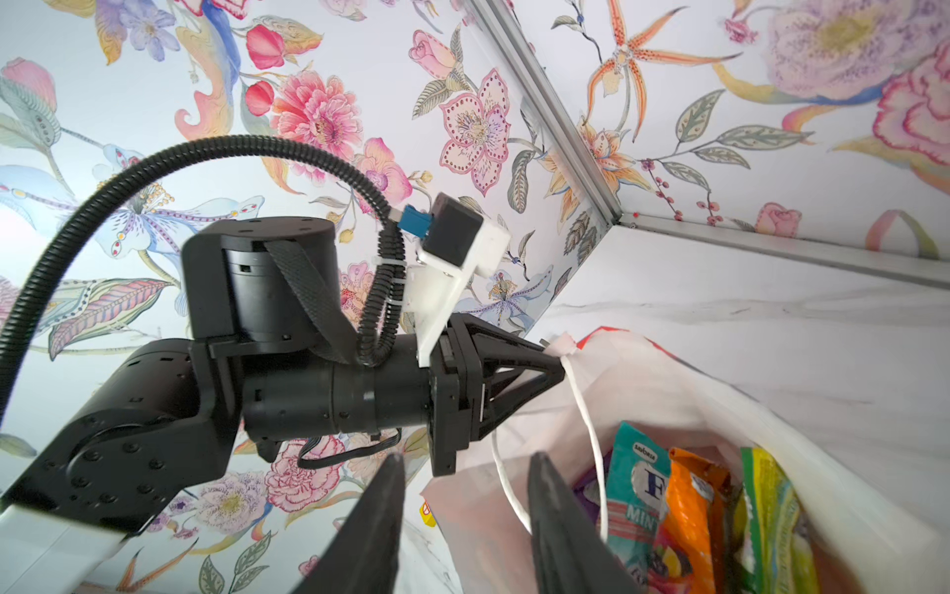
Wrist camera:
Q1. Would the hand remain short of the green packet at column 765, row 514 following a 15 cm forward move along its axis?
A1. No

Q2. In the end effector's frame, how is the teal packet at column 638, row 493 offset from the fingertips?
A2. 14.2 cm to the right, then 17.9 cm down, then 11.2 cm forward

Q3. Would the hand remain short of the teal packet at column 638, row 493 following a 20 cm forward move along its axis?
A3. No

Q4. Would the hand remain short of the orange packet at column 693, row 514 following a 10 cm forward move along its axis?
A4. No

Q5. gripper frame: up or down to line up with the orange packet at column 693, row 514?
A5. Down

